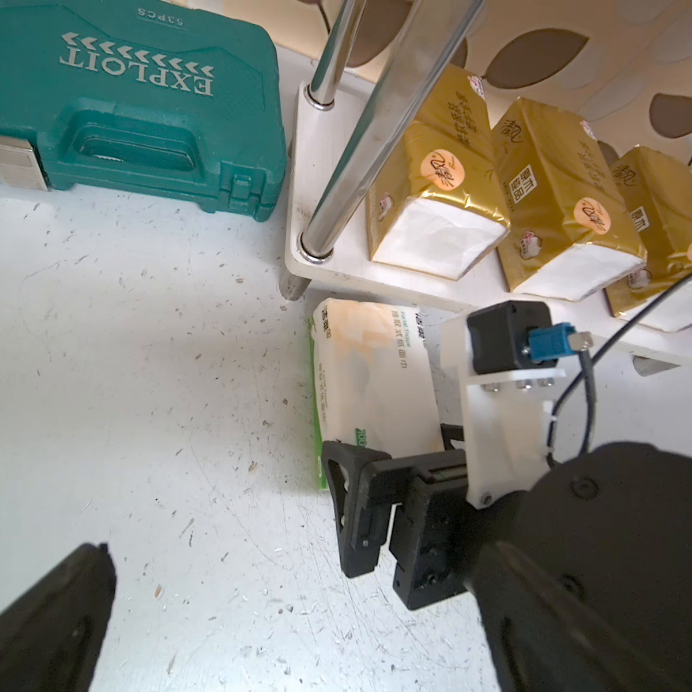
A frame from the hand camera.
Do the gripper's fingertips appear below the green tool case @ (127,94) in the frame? Yes.
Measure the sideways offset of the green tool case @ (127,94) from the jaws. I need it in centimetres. I'd say 13 cm left.
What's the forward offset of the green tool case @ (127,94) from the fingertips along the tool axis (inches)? 12 in along the approach axis.
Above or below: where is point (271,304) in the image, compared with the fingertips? In the image, point (271,304) is above the fingertips.
